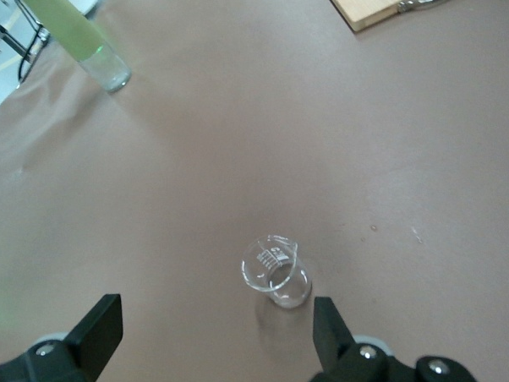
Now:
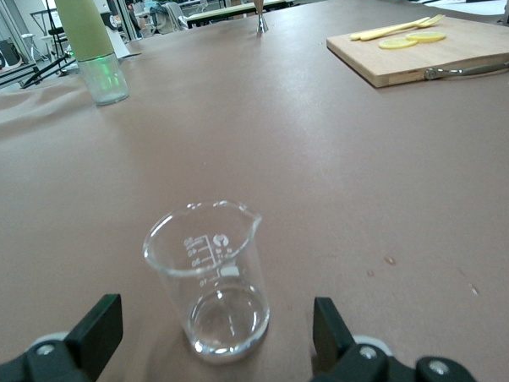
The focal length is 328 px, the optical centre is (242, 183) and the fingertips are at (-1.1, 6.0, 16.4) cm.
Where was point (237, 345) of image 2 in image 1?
[298, 297]
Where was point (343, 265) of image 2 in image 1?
[346, 236]
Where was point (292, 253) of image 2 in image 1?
[316, 232]
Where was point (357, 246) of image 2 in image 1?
[353, 219]
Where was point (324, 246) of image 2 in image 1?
[333, 223]
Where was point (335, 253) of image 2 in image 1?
[341, 227]
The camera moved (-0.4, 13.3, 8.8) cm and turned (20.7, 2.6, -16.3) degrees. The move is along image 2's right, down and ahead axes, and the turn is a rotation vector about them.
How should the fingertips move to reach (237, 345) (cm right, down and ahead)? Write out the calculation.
In image 1: (298, 297)
Lens distortion: small
Corrected for the turn = (298, 297) rotated by (-20.7, -2.6, 16.3) degrees = (233, 467)
Parallax in y = 467 - 345 = 122 px
Pixels from centre = 467 - 183 = 284 px
Depth = (focal length × move down - pixels from centre × move ahead) / parallax = (328 × 13.3 - 284 × 8.8) / 122 = (4362.4 - 2499.2) / 122 = 1863.2 / 122 = 15.3 cm
Right of the camera = (x - centre x) × depth / focal length = (237 - 242) × 15.3 / 328 = -0.2 cm
Down from the camera = (y - centre y) × depth / focal length = (345 - 183) × 15.3 / 328 = 7.6 cm
Offset = (right, down, depth) - fingertips = (-0.2, 7.6, 15.3) - (-1.1, 6.0, 16.4) = (0.9, 1.6, -1.1) cm
Is that point where the fingertips would close? maybe
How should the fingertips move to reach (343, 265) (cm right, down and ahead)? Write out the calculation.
In image 1: (346, 236)
Lens distortion: small
Corrected for the turn = (346, 236) rotated by (-20.7, -2.6, 16.3) degrees = (305, 399)
Parallax in y = 399 - 265 = 134 px
Pixels from centre = 399 - 183 = 216 px
Depth = (focal length × move down - pixels from centre × move ahead) / parallax = (328 × 13.3 - 216 × 8.8) / 134 = (4362.4 - 1900.8) / 134 = 2461.6 / 134 = 18.4 cm
Right of the camera = (x - centre x) × depth / focal length = (343 - 242) × 18.4 / 328 = 5.7 cm
Down from the camera = (y - centre y) × depth / focal length = (265 - 183) × 18.4 / 328 = 4.6 cm
Offset = (right, down, depth) - fingertips = (5.7, 4.6, 18.4) - (-1.1, 6.0, 16.4) = (6.8, -1.4, 2.0) cm
Is that point where the fingertips would close? no
